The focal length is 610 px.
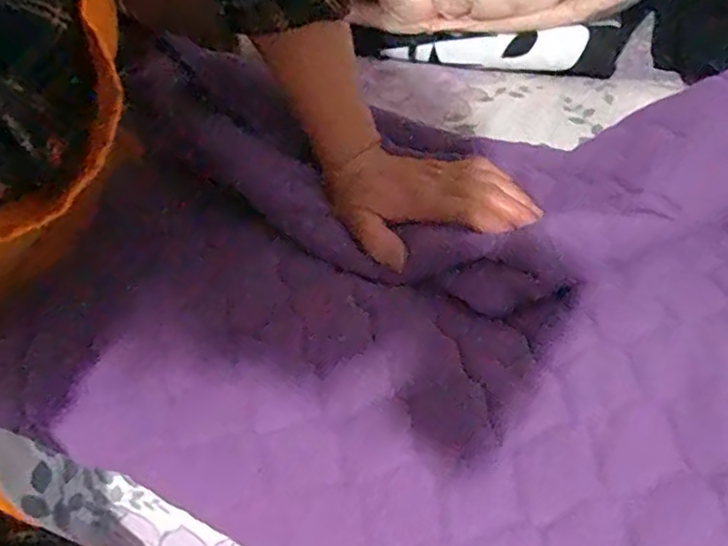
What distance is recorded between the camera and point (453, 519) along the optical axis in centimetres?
31.6

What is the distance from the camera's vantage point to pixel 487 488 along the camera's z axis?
31.3cm

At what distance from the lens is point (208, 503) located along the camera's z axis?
0.341 metres

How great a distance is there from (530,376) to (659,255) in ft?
0.353

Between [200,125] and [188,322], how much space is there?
0.507 ft

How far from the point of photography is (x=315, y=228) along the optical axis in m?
0.458

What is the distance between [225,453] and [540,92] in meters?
0.448

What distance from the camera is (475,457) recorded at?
31.9cm

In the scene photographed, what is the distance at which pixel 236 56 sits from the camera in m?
0.460

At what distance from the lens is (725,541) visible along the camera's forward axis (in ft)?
0.877

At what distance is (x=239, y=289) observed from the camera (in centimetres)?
42.7

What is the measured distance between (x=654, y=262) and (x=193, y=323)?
290 mm

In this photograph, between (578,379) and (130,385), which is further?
(130,385)

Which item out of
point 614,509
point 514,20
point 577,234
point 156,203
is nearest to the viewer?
point 614,509

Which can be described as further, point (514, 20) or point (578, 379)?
point (514, 20)

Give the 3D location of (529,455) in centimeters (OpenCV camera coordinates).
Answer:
(8.5, 9.4, 31.1)

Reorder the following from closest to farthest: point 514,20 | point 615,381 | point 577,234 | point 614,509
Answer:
point 614,509
point 615,381
point 577,234
point 514,20

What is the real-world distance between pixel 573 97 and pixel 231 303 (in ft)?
1.239

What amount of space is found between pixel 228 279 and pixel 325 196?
0.096 m

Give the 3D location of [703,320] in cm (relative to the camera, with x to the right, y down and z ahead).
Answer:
(19.9, 2.8, 34.6)

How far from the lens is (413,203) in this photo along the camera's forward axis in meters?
0.447

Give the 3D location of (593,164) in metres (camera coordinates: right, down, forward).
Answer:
(0.156, -0.074, 0.406)

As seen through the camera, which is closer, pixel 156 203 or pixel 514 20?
pixel 156 203
